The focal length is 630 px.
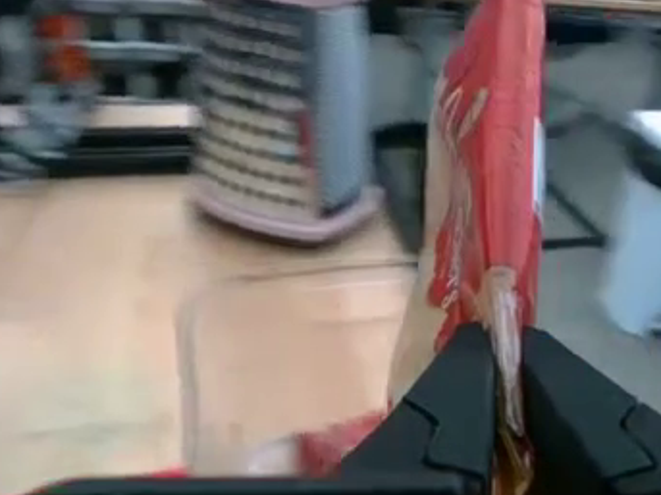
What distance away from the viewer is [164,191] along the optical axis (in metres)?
0.623

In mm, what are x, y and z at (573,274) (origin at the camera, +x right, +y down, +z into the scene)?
(816, 91, 1991)

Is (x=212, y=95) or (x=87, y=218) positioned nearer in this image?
(x=212, y=95)

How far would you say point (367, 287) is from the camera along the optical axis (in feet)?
1.632

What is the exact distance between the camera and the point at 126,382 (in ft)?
1.338

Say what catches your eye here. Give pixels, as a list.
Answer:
- clear bin [280, 345]

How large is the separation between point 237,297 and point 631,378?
4.684 feet

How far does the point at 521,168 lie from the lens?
4.12 inches

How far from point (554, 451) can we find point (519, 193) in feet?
0.152

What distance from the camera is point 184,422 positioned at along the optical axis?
380 mm

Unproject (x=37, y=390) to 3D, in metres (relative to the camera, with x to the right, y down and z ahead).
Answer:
(-0.170, 0.084, 0.402)

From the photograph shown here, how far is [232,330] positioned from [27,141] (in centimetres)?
30.7

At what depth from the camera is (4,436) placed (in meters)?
0.373

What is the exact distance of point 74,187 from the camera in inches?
24.54

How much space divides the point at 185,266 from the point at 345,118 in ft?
0.564

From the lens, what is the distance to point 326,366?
1.376 ft

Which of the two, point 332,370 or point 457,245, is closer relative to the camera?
point 457,245

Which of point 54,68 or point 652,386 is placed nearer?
point 54,68
